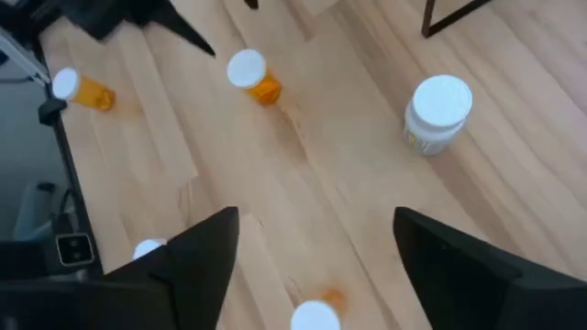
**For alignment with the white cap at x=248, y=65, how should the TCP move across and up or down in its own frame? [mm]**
The gripper should go 58 millimetres to the left and 45 millimetres up.

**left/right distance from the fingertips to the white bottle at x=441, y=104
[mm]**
Probably 107 millimetres to the right.

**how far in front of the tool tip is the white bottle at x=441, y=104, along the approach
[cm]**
Approximately 14.1 centimetres.

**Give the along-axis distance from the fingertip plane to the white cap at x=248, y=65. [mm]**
245 millimetres in the pointing direction.

